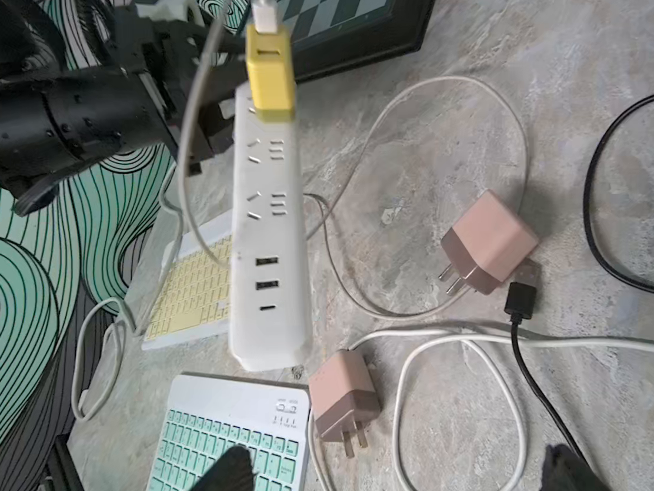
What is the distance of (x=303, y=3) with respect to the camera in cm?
47.7

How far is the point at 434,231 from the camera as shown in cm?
27.7

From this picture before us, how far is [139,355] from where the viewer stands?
0.61 metres

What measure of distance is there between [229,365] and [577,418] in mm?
335

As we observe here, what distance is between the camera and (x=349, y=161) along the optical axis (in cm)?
38.0

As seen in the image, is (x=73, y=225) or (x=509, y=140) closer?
(x=509, y=140)

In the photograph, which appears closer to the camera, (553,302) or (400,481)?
(553,302)

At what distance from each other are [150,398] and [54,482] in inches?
11.98

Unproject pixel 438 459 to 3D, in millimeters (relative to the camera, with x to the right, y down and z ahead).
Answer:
(67, 118, 228)

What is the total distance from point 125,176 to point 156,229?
0.408ft

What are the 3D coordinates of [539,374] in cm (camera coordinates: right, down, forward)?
(11.4, 6.5, 19.8)

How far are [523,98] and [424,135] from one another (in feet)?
0.27

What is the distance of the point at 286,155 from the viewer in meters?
0.23

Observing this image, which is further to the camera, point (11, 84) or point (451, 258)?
point (11, 84)

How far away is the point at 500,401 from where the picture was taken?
21.0 cm

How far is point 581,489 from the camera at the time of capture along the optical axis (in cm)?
7.1

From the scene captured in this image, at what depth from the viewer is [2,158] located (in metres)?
0.30
